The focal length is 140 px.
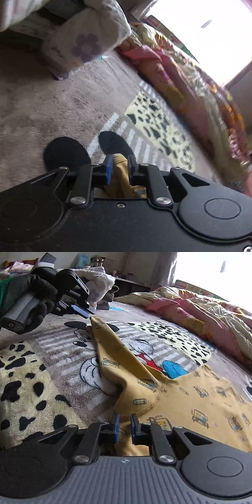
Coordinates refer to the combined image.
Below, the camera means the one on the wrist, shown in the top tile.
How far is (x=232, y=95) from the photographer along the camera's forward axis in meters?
1.44

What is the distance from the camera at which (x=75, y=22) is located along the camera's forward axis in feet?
0.64

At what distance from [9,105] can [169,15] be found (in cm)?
181.4

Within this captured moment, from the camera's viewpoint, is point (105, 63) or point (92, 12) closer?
point (92, 12)

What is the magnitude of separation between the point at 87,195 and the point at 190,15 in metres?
1.92

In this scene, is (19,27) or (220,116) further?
(220,116)

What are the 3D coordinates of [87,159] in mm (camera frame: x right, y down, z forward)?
(-50, 43, 180)

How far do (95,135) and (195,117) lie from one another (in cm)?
62.2

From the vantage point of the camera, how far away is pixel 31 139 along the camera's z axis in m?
0.14

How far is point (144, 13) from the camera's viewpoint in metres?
1.23

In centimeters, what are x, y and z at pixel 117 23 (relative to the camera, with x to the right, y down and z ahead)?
(-1.5, -18.6, 21.4)

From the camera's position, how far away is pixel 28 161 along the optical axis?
12.0 centimetres

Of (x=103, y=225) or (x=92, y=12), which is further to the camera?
(x=92, y=12)

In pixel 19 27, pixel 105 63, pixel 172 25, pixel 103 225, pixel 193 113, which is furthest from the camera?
pixel 172 25

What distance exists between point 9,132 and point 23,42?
0.20m

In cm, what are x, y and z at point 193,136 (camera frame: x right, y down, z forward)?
(34.4, 5.5, 68.3)

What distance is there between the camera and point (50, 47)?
0.679ft

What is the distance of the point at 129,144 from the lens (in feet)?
0.87

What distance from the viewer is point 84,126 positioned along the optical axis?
21.3 centimetres

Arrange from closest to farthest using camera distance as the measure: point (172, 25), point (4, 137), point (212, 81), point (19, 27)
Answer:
point (4, 137), point (19, 27), point (212, 81), point (172, 25)

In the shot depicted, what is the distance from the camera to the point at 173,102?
0.69 meters

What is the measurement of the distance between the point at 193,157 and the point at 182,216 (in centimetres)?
51.0

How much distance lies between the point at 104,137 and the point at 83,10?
0.772 feet
